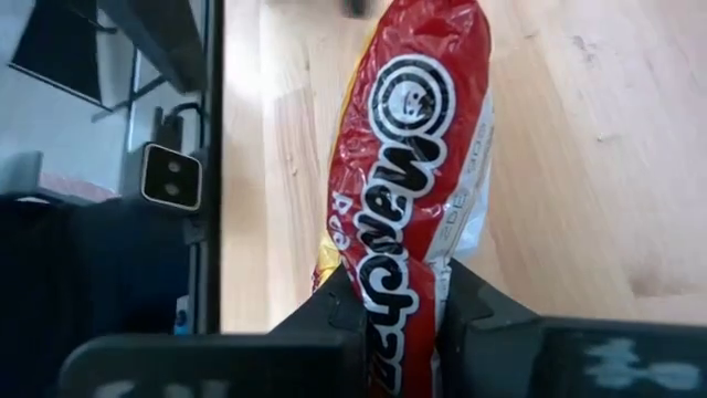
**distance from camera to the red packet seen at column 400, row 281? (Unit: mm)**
Approximately 70 mm

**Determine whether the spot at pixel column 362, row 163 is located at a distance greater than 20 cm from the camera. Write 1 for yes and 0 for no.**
0

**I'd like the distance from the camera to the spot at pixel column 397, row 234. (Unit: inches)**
Approximately 2.7 in

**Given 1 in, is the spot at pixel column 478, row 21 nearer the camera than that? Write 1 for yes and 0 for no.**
0

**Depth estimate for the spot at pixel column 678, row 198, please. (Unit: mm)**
Approximately 141 mm

